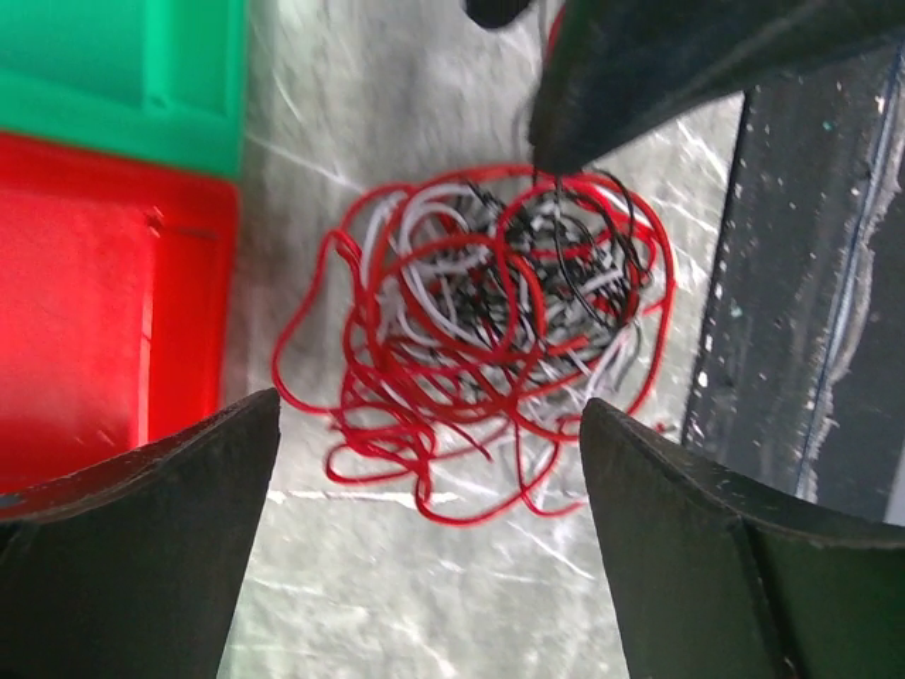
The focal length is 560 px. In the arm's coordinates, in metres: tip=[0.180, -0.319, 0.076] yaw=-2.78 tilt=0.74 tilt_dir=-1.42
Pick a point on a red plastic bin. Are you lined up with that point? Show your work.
Red plastic bin: pixel (118, 248)
Where the gripper would land if it went straight down: (415, 382)
Error right in the image ~ -0.096 m
Error up in the image ~ 0.043 m
Image right, in the arm's axes = (cos(yaw), sin(yaw)) = (cos(-2.78), sin(-2.78)) = (-0.935, -0.354)
Image up, in the arm's axes = (-sin(yaw), cos(yaw)) = (0.354, -0.935)
Move = error right * image right + error up * image up = -0.096 * (-0.935, -0.354) + 0.043 * (0.354, -0.935) = (0.105, -0.006) m
New position = tip + move = (0.180, -0.319) + (0.105, -0.006) = (0.285, -0.325) m
Distance to move = sqrt(0.105**2 + (-0.006)**2) = 0.105 m
Lined up (within 0.02 m)? 0.105 >= 0.02, so no
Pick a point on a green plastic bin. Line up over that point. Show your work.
Green plastic bin: pixel (133, 48)
Where the gripper would land if it went straight down: (415, 382)
Error right in the image ~ -0.086 m
Error up in the image ~ 0.105 m
Image right, in the arm's axes = (cos(yaw), sin(yaw)) = (cos(-2.78), sin(-2.78)) = (-0.935, -0.354)
Image up, in the arm's axes = (-sin(yaw), cos(yaw)) = (0.354, -0.935)
Move = error right * image right + error up * image up = -0.086 * (-0.935, -0.354) + 0.105 * (0.354, -0.935) = (0.118, -0.068) m
New position = tip + move = (0.180, -0.319) + (0.118, -0.068) = (0.298, -0.387) m
Distance to move = sqrt(0.118**2 + (-0.068)**2) = 0.136 m
Lined up before the move (within 0.02 m)? 0.136 >= 0.02, so no
